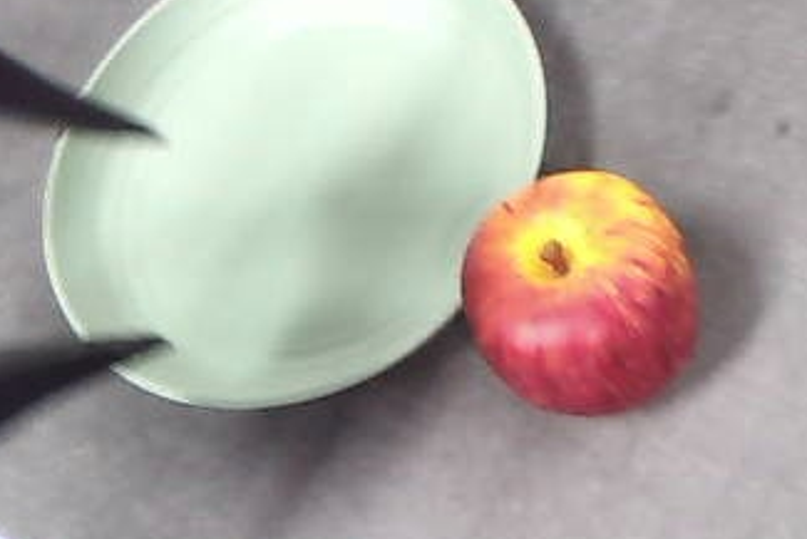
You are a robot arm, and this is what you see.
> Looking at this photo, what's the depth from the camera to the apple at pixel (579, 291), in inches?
12.4in
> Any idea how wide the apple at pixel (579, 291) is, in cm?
6.8cm
